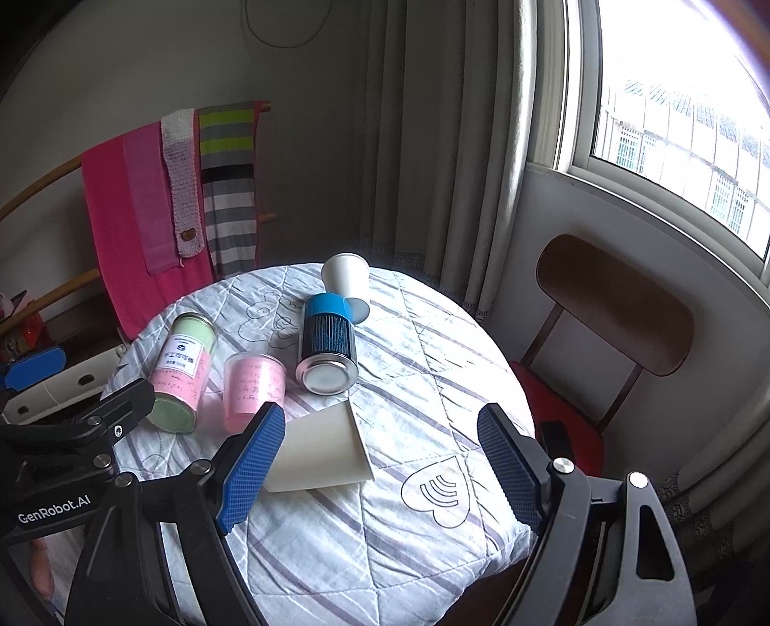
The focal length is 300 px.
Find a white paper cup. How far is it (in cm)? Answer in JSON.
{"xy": [346, 272], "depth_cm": 41.2}
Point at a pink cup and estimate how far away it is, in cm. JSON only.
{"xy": [255, 379], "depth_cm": 26.3}
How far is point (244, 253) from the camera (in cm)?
108.8
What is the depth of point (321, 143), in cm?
127.3
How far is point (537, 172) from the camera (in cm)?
66.2
